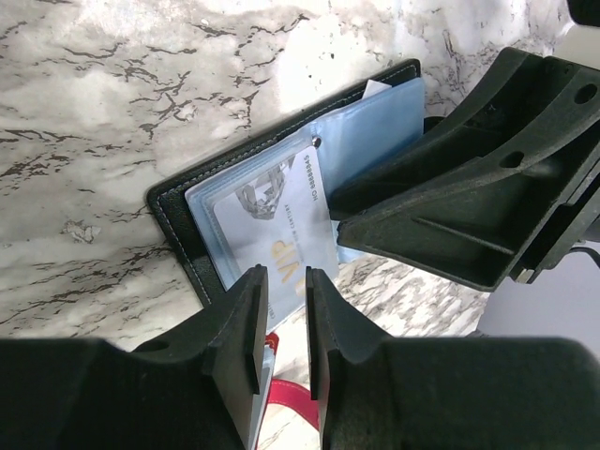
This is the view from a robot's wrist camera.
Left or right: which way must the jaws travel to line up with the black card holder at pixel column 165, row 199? left
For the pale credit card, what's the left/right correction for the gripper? left by 0.006 meters
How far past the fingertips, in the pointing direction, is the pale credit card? 0.029 meters
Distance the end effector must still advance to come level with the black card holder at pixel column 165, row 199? 0.016 meters
